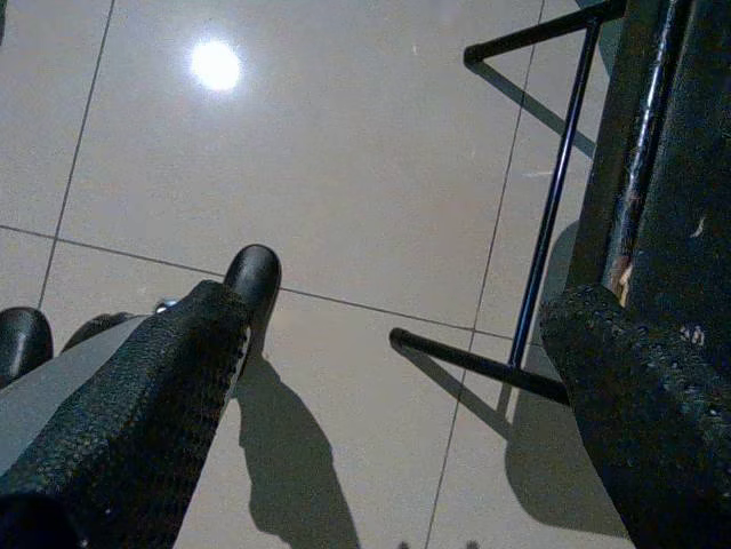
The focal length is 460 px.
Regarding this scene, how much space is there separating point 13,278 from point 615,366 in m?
0.723

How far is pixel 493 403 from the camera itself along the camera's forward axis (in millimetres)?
694

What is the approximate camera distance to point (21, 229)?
593 millimetres

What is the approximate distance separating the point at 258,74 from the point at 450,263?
37.6 centimetres

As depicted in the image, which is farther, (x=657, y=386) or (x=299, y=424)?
(x=299, y=424)

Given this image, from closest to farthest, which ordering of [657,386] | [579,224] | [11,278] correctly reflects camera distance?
[657,386] → [579,224] → [11,278]

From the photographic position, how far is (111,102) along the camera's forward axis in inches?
23.63

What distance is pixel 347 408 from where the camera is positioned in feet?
2.179

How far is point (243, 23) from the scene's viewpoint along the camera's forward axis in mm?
620

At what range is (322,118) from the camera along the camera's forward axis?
0.640 m

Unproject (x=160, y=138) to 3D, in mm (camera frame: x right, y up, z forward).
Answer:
(-272, 172, 610)

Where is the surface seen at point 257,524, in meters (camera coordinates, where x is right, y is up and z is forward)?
(-0.154, -0.361, 0.653)

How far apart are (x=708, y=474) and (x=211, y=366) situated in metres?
0.074

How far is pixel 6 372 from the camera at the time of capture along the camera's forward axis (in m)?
0.523

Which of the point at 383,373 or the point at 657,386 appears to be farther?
the point at 383,373

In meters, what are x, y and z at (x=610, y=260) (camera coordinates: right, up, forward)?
(0.145, 0.005, 0.272)

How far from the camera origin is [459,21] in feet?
2.190

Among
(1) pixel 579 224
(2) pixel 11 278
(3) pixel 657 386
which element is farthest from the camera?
(2) pixel 11 278

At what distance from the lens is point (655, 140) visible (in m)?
0.269

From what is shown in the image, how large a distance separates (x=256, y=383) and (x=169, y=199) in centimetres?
27.6

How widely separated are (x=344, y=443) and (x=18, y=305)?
0.472 meters

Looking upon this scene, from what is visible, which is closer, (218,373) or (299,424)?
(218,373)

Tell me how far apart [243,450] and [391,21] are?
638mm
